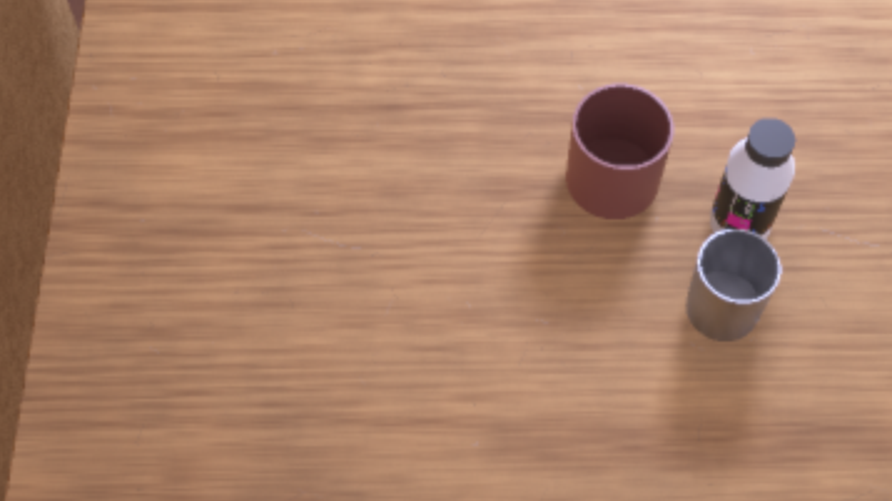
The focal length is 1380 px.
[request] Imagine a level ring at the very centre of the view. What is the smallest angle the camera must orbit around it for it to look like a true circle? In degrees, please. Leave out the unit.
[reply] 27
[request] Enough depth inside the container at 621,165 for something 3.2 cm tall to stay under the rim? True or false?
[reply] true
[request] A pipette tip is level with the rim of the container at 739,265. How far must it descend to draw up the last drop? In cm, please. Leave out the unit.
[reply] 5.7
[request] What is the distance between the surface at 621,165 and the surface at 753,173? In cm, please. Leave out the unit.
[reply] 12.7
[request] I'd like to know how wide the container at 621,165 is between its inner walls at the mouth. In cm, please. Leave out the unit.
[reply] 6.4
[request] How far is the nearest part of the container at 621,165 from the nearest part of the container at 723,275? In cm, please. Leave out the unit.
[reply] 6.3
